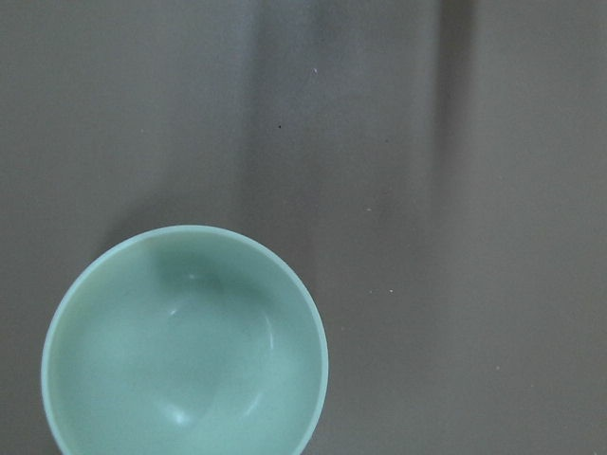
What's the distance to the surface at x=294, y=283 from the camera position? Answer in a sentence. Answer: The surface at x=294, y=283 has a depth from the camera of 8.6 in.
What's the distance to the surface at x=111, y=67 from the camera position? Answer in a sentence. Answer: The surface at x=111, y=67 has a depth from the camera of 10.9 in.
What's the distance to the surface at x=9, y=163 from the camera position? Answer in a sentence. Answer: The surface at x=9, y=163 has a depth from the camera of 10.5 in.
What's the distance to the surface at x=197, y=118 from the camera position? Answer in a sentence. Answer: The surface at x=197, y=118 has a depth from the camera of 10.9 in.
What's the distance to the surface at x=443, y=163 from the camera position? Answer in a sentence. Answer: The surface at x=443, y=163 has a depth from the camera of 11.3 in.
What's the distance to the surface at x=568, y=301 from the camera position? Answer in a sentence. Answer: The surface at x=568, y=301 has a depth from the camera of 11.2 in.
